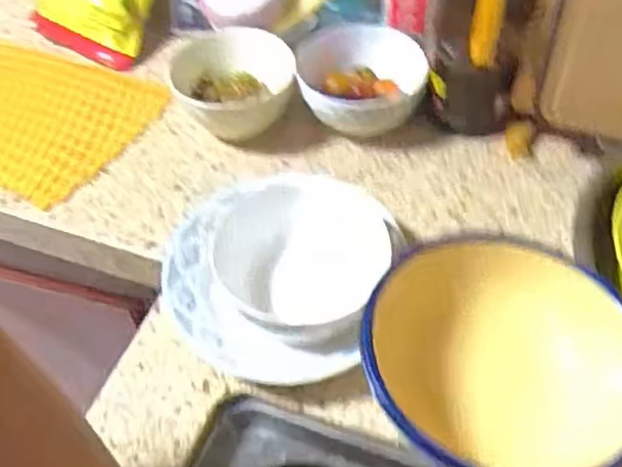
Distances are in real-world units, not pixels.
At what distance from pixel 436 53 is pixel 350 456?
0.385 m

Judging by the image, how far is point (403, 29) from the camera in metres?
0.730

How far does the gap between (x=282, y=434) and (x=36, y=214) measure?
326mm

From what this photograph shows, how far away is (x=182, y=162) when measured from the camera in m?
0.710

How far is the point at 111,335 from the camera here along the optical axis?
837mm

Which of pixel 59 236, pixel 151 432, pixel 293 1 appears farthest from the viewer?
pixel 293 1

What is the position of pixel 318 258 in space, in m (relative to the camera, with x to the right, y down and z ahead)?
(0.006, 0.022, 0.612)

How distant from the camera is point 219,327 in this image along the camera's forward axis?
21.58 inches

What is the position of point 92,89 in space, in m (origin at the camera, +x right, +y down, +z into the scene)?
(-0.246, -0.162, 0.790)

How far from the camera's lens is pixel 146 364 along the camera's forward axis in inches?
22.30

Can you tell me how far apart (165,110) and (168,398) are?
336 mm

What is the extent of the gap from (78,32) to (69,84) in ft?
0.221

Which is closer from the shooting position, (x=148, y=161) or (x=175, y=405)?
(x=175, y=405)

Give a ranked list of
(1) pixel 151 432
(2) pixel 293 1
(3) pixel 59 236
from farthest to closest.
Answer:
(2) pixel 293 1 > (3) pixel 59 236 > (1) pixel 151 432

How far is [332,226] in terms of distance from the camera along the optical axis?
0.609m

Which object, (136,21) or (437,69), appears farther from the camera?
(136,21)

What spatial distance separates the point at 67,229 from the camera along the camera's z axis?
0.661 m

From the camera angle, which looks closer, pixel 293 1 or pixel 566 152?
pixel 566 152

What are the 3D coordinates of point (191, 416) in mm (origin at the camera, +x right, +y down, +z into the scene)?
(-92, 142, 537)

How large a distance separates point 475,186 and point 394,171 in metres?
0.082

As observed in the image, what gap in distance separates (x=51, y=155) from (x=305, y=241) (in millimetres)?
299

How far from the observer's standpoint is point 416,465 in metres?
0.523

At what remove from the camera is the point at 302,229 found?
609 mm
